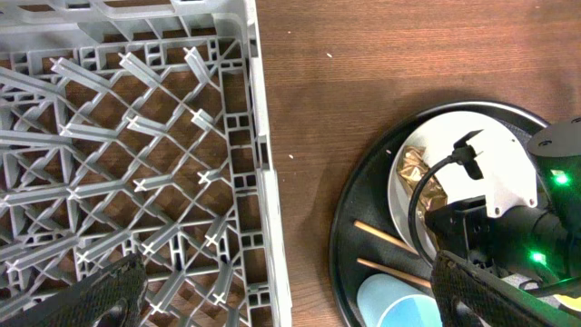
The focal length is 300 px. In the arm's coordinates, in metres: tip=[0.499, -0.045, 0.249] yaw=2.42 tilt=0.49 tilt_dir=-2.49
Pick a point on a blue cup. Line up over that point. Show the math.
Blue cup: at (382, 310)
Going straight down, the gripper lands at: (271, 208)
Offset right in the picture ≈ 0.107 m
Offset up in the picture ≈ -0.099 m
Picture right, in the arm's axes = (cos(yaw), sin(yaw)) = (cos(2.42), sin(2.42)) = (-0.751, 0.661)
Picture up, in the arm's axes = (-sin(yaw), cos(yaw)) = (-0.661, -0.751)
Move = offset right × picture right + offset up × picture up = 0.107 × (-0.751, 0.661) + (-0.099) × (-0.661, -0.751) = (-0.015, 0.145) m
Target = tip + move = (0.499, -0.045) + (-0.015, 0.145) = (0.484, 0.100) m
Length of the move = √((-0.015)² + 0.145²) = 0.146 m
Lined up to begin with (within 0.02 m)? 0.146 ≥ 0.02, so no
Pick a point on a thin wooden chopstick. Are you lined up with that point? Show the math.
Thin wooden chopstick: at (372, 264)
Going straight down, the gripper lands at: (271, 208)
Offset right in the picture ≈ 0.127 m
Offset up in the picture ≈ -0.080 m
Picture right, in the arm's axes = (cos(yaw), sin(yaw)) = (cos(2.42), sin(2.42)) = (-0.751, 0.661)
Picture up, in the arm's axes = (-sin(yaw), cos(yaw)) = (-0.661, -0.751)
Move = offset right × picture right + offset up × picture up = 0.127 × (-0.751, 0.661) + (-0.080) × (-0.661, -0.751) = (-0.042, 0.144) m
Target = tip + move = (0.499, -0.045) + (-0.042, 0.144) = (0.457, 0.099) m
Length of the move = √((-0.042)² + 0.144²) = 0.150 m
Lined up (within 0.02 m)? 0.150 ≥ 0.02, so no
